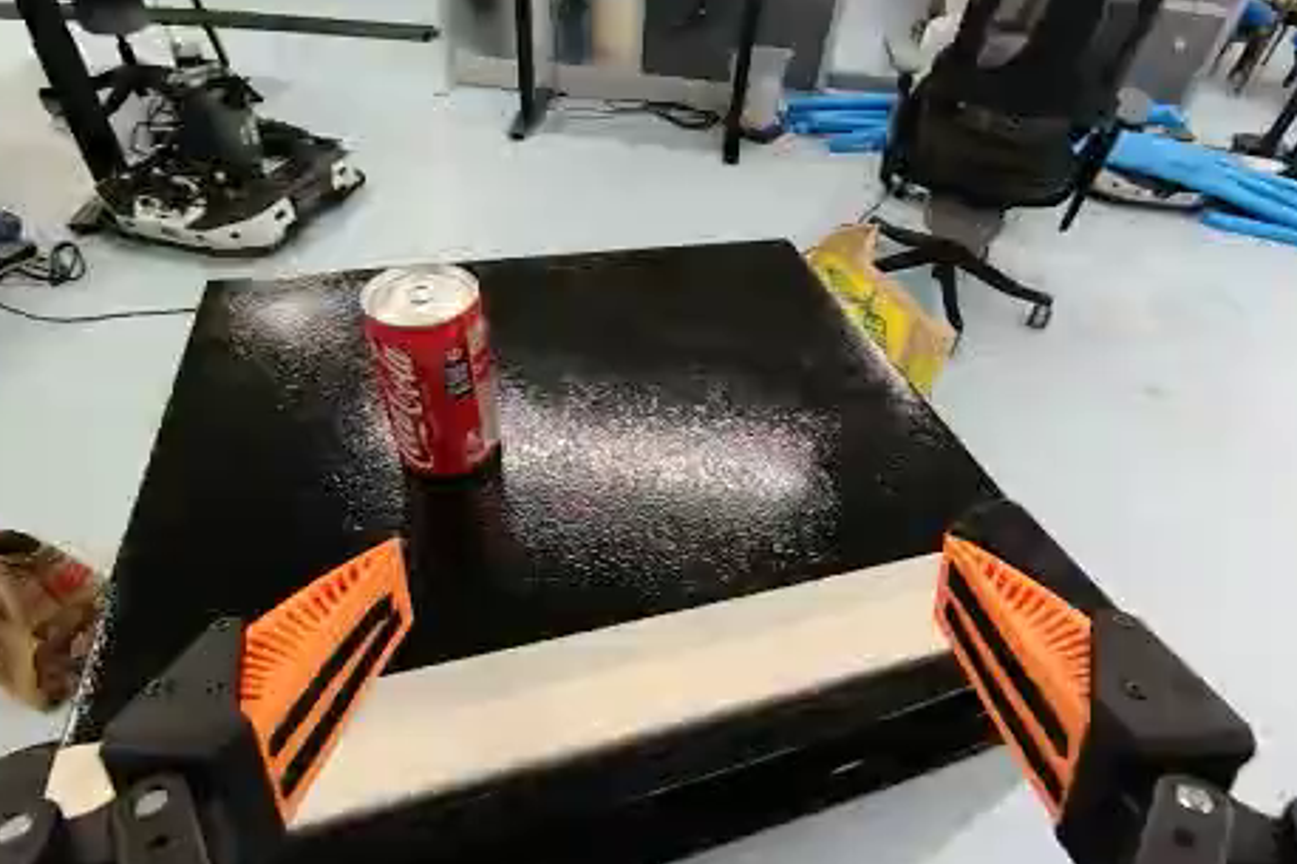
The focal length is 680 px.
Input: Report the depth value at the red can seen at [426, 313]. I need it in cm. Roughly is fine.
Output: I'd say 31 cm.
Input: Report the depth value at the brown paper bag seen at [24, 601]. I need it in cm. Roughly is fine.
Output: I'd say 89 cm.
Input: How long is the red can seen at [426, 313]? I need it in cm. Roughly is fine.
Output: I'd put the red can seen at [426, 313] at 11 cm.
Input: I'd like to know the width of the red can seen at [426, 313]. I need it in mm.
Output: About 56 mm, judging by the image.
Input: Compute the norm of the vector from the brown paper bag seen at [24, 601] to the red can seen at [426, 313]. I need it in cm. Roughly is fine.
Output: approx 99 cm
